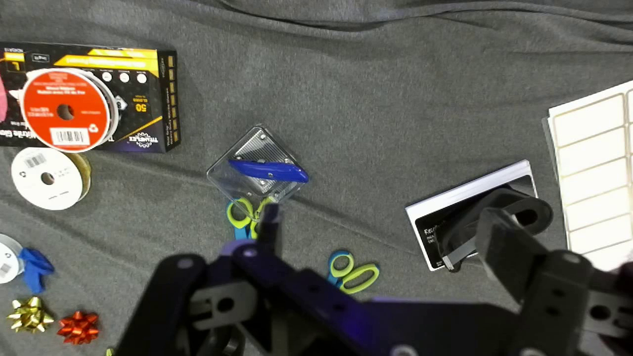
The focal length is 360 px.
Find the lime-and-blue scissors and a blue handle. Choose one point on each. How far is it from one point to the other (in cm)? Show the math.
Lime-and-blue scissors: pixel (339, 276), depth ≈ 60.5 cm
Blue handle: pixel (275, 171), depth ≈ 52.0 cm
Gap across the image ≈ 19.8 cm
Depth gap = 60.5 - 52.0 = 8.5 cm
Distance = √(gap across the image² + depth gap²) = √(19.8² + 8.5²) = 21.5 cm
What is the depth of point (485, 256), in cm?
15.5
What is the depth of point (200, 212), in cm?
57.8
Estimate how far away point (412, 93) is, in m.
0.516
